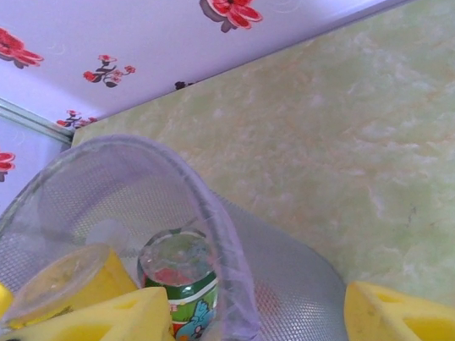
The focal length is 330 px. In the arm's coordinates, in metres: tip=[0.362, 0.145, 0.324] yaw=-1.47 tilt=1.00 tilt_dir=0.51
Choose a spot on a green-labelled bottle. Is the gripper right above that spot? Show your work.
Green-labelled bottle: at (178, 282)
Where the gripper would land: (416, 317)
Offset right in the picture ≈ -0.116 m
Offset up in the picture ≈ 0.023 m
Picture right, in the arm's axes = (cos(yaw), sin(yaw)) = (cos(-1.47), sin(-1.47)) = (0.101, -0.995)
Picture up, in the arm's axes = (-sin(yaw), cos(yaw)) = (0.995, 0.101)
Move = offset right * picture right + offset up * picture up = -0.116 * (0.101, -0.995) + 0.023 * (0.995, 0.101) = (0.011, 0.118) m
Target = tip + move = (0.362, 0.145) + (0.011, 0.118) = (0.373, 0.263) m
Distance to move = sqrt(0.011^2 + 0.118^2) = 0.119 m
Lined up (within 0.02 m)? 0.119 >= 0.02, so no
